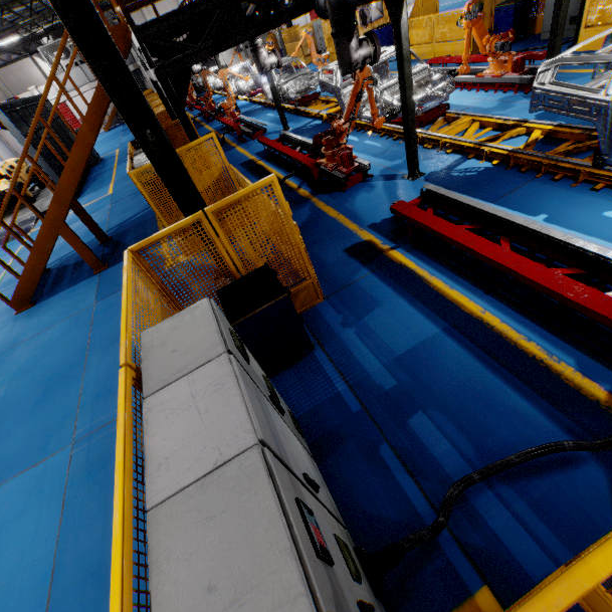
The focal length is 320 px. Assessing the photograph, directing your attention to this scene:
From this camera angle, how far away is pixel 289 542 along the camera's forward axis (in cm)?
127

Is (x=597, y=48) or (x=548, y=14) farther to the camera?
(x=548, y=14)

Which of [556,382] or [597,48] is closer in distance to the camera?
[556,382]

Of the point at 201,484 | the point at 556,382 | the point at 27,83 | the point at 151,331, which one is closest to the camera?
the point at 201,484

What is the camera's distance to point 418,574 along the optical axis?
2752 millimetres

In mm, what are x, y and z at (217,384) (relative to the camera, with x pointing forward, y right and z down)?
(1934, -533, 469)

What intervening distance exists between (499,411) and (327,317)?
8.51ft

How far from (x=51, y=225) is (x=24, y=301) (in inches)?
96.0

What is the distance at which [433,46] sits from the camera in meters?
13.8

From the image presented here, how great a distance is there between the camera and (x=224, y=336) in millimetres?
2248

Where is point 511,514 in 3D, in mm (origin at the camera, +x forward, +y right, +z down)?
(2839, 1773, 1798)

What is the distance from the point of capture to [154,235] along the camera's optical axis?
3.75 meters

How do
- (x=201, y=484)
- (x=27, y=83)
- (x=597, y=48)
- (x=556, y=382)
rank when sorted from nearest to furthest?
1. (x=201, y=484)
2. (x=556, y=382)
3. (x=597, y=48)
4. (x=27, y=83)

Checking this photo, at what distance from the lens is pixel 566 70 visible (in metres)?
8.88

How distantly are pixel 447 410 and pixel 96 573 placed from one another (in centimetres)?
422

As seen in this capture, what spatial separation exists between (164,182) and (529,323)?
18.9 feet

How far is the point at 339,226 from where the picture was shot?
22.6ft

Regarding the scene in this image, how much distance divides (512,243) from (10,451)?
8681 millimetres

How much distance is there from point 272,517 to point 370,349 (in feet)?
10.8

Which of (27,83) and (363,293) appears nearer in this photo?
(363,293)

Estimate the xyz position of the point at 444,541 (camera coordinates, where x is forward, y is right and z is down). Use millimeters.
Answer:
(2847, 1203, 2040)

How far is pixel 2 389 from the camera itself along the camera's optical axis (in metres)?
6.53

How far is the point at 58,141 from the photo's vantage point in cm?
727
